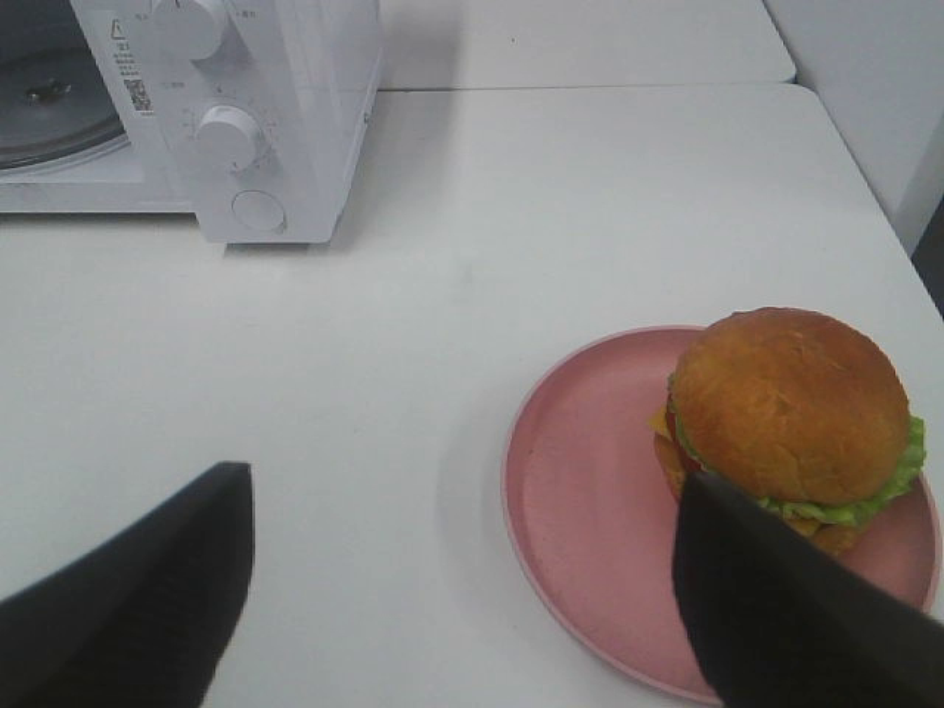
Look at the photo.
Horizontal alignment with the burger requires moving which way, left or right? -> My answer: right.
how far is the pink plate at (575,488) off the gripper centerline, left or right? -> My estimate is 2.4 inches right.
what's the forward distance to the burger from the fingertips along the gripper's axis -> The burger is 6.7 inches ahead.
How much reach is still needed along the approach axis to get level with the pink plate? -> 9.2 inches more.
